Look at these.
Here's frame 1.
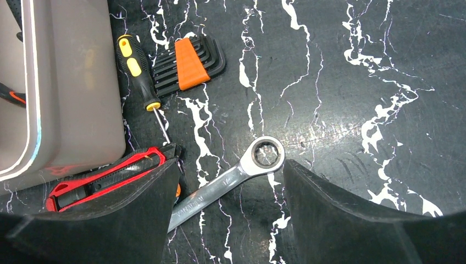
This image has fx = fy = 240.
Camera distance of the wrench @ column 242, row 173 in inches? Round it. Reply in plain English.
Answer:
From the viewpoint of this photo, the wrench @ column 242, row 173 is 8 in away.
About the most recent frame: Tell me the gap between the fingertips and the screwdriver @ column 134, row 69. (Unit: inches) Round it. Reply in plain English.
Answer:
The distance separating the screwdriver @ column 134, row 69 from the fingertips is 6 in.
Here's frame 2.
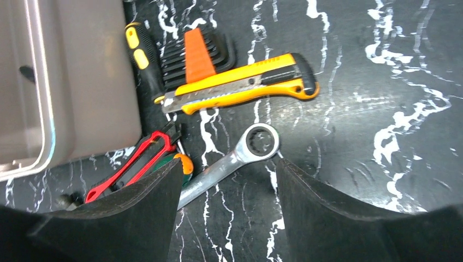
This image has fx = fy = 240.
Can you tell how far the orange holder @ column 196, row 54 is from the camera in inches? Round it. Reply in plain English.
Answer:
From the viewpoint of this photo, the orange holder @ column 196, row 54 is 9 in away.
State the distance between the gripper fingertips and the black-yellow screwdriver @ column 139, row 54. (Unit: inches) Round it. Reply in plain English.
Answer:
The gap between the jaw tips and the black-yellow screwdriver @ column 139, row 54 is about 6 in.
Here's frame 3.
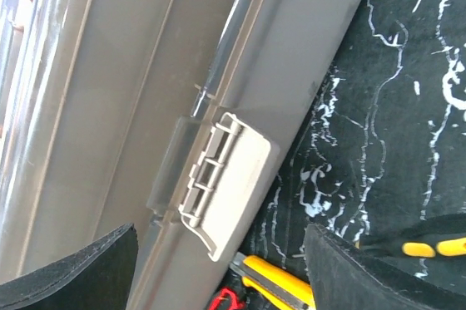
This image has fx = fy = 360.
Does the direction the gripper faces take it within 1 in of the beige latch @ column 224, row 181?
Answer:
no
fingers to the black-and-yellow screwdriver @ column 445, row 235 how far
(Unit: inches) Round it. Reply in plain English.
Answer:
The distance separating the black-and-yellow screwdriver @ column 445, row 235 from the fingertips is 5 in.
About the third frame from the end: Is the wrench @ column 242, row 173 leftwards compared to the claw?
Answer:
no
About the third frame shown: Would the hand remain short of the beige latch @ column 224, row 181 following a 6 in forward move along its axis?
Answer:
no
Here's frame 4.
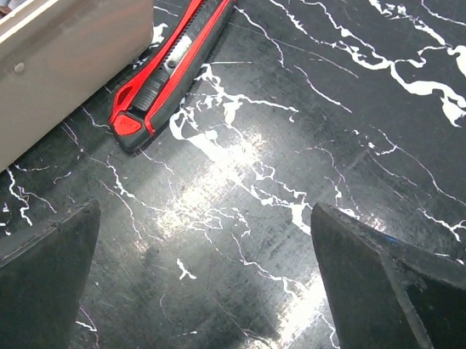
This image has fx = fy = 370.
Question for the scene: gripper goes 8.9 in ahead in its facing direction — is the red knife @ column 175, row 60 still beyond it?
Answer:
no
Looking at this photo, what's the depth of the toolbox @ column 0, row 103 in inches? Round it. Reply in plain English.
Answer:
The toolbox @ column 0, row 103 lies at roughly 7 in from the camera.
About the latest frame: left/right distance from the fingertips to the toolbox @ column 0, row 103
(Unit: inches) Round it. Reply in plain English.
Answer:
The TCP must translate sideways to align with the toolbox @ column 0, row 103, by 4 in left.
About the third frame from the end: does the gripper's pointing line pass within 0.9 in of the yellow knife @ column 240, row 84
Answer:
yes
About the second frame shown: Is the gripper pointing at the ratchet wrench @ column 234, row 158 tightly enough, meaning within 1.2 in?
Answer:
no
